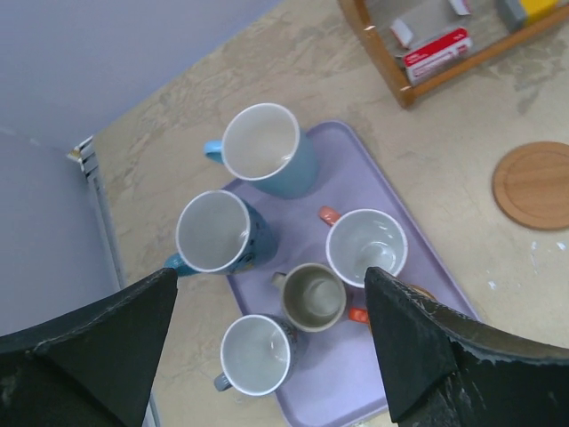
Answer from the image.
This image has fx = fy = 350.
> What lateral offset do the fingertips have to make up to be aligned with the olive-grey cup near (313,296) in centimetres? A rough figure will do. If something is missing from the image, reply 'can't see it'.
4 cm right
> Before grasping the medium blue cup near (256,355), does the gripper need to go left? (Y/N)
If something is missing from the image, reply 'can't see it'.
Y
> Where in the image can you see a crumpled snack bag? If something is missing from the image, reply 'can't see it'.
can't see it
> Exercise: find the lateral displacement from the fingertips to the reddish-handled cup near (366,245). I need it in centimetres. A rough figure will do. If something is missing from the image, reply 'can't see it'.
9 cm right
